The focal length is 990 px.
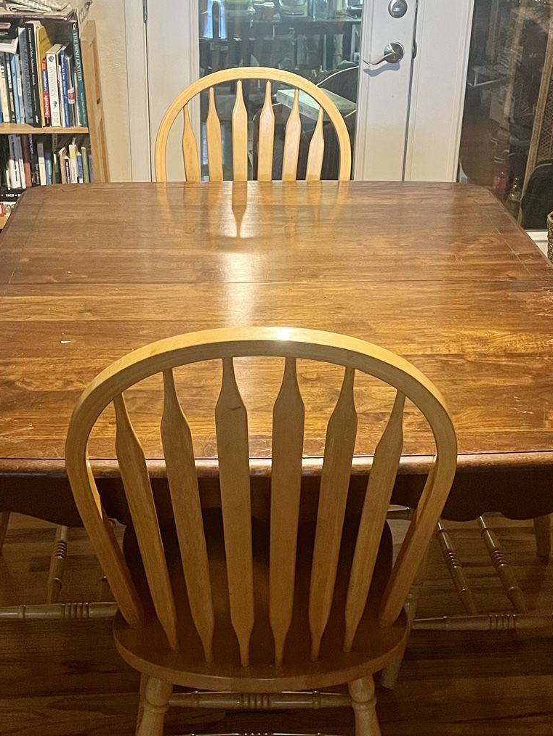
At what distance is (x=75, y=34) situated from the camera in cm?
281

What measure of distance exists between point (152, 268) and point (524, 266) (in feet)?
2.23

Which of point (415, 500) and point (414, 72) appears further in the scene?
point (414, 72)

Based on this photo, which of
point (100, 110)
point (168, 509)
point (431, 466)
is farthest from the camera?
point (100, 110)

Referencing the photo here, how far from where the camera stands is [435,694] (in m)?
1.87

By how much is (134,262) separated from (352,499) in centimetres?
61

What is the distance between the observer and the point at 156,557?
122 cm

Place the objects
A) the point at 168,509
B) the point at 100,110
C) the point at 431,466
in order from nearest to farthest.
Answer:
the point at 431,466 → the point at 168,509 → the point at 100,110

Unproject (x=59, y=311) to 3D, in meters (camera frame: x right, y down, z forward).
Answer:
(-0.36, -0.09, 1.62)

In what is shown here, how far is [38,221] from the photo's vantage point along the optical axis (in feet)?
6.65

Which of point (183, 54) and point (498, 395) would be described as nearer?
point (498, 395)

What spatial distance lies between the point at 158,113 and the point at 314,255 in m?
1.54

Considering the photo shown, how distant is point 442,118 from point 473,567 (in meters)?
1.68

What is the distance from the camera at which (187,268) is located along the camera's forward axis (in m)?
1.79

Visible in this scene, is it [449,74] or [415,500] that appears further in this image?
[449,74]

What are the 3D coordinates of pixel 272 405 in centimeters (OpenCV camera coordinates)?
(-1, 5, 136)

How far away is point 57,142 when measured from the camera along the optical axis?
3038mm

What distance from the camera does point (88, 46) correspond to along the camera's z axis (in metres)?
2.96

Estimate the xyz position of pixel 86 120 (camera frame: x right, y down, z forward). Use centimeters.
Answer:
(-56, -73, 292)

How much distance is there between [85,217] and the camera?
6.72 feet

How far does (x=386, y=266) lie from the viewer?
6.00ft

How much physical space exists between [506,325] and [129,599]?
731mm

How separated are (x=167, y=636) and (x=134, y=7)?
2.29 meters
